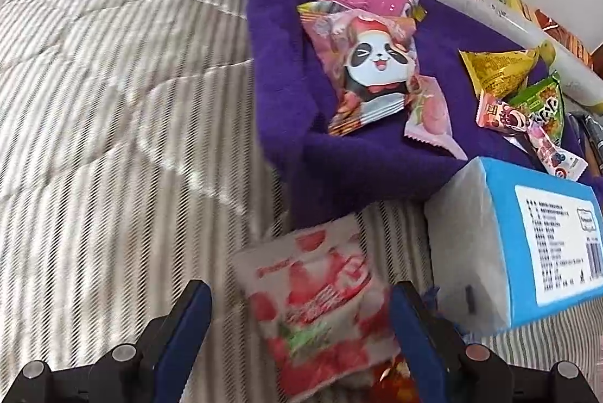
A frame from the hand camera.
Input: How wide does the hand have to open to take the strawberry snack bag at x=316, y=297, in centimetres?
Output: 5.6 cm, roughly.
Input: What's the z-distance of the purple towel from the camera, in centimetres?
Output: Close to 14.9 cm.
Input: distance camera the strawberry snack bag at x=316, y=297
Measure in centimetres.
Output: Roughly 13.9 cm.
